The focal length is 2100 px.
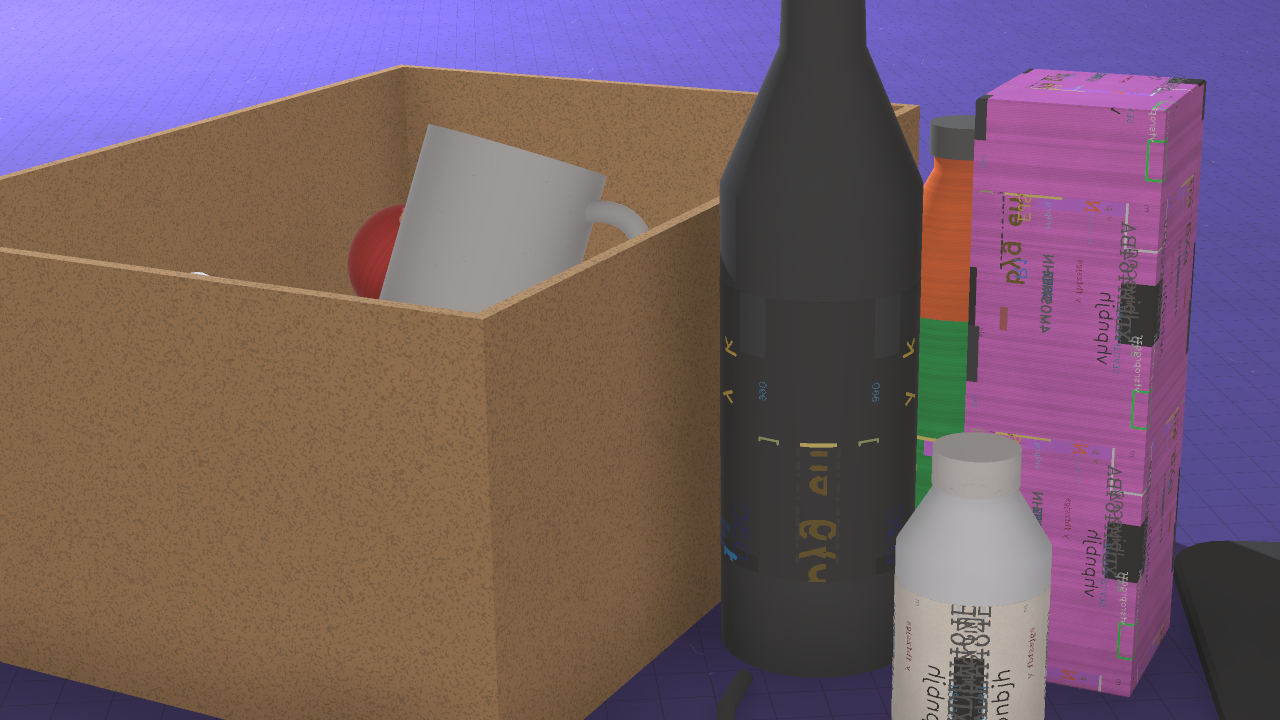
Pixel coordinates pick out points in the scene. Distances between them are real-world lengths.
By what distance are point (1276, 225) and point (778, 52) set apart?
2.639 feet

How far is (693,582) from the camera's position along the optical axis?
84.7 centimetres

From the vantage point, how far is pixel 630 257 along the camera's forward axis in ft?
2.495

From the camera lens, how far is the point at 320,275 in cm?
109.4

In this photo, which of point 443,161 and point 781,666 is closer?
point 781,666

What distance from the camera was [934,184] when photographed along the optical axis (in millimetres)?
869

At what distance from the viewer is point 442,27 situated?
2403 mm

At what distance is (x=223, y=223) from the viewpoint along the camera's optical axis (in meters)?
1.018

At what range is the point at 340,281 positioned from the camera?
111.1 cm

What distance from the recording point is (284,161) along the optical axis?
1.054 meters

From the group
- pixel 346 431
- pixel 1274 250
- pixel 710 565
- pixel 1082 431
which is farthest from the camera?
pixel 1274 250

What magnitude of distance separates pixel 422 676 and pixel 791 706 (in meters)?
0.144

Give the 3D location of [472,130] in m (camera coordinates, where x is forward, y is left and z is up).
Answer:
(1.128, 0.090, 0.124)

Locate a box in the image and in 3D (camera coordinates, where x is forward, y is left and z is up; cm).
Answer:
(1089, 340), at (75.2, -16.1, 0.7)

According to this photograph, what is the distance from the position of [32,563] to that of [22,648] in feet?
0.129

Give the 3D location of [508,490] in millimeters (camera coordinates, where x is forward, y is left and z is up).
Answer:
(703, 44, -44)

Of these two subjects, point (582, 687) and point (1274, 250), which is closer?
point (582, 687)

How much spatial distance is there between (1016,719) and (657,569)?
162 mm
